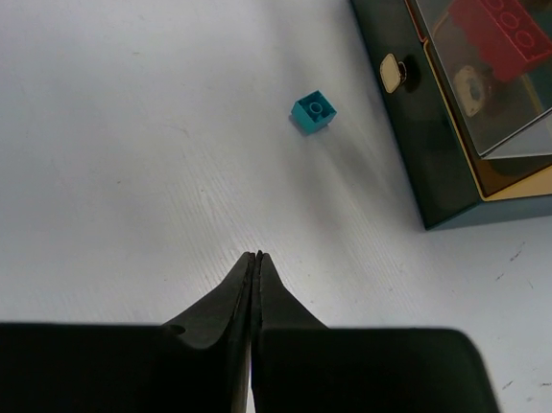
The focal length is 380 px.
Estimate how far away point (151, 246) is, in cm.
31.5
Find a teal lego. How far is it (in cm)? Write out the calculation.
Position in the image: (313, 111)
Edge pixels: (297, 122), (328, 102)
Apparent span = sqrt((328 - 297)**2 + (122 - 102)**2) = 37 px
Actual span ~ 3.8 cm
Depth = focal length * actual span / apparent span = 380 * 3.8 / 37 = 39.0 cm
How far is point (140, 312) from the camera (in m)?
0.295
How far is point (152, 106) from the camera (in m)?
0.360
